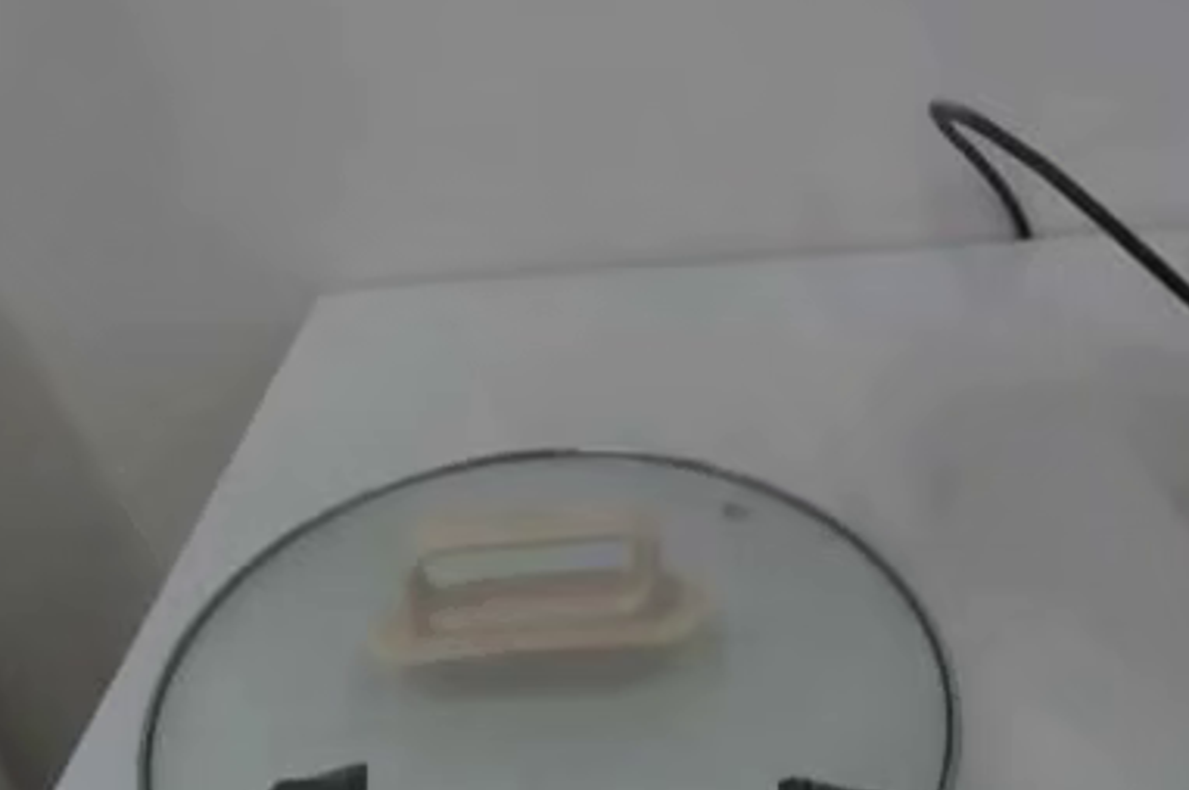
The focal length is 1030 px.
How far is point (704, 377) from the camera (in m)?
0.537
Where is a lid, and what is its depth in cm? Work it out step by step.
Position in the image: (680, 654)
Endpoints: (172, 667), (944, 667)
Size in the image = 944 - 172 = 772 px
Actual size ≈ 28.2 cm
Distance from the camera = focal length × actual size / size in the image = 1030 × 28.2 / 772 = 37.6 cm
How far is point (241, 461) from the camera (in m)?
0.511
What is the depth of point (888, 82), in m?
0.592
